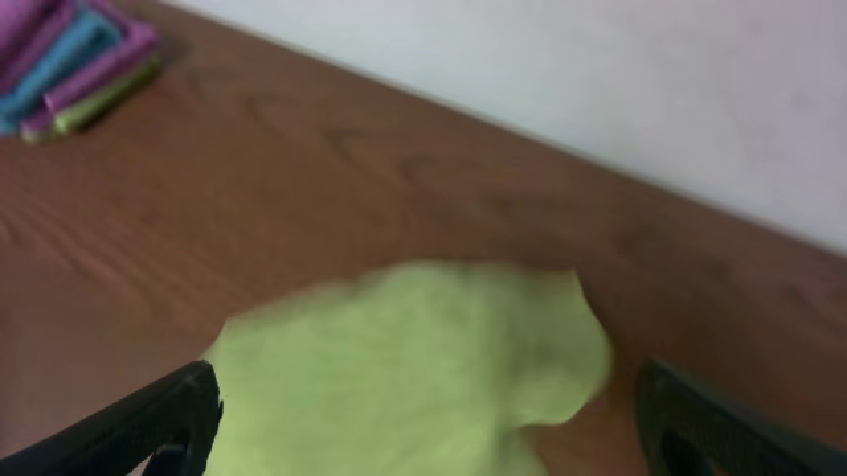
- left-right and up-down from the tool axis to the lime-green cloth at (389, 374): Left: 26 millimeters and down: 185 millimeters.
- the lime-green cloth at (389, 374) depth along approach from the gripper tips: 208 millimeters.
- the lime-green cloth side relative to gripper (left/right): Left.
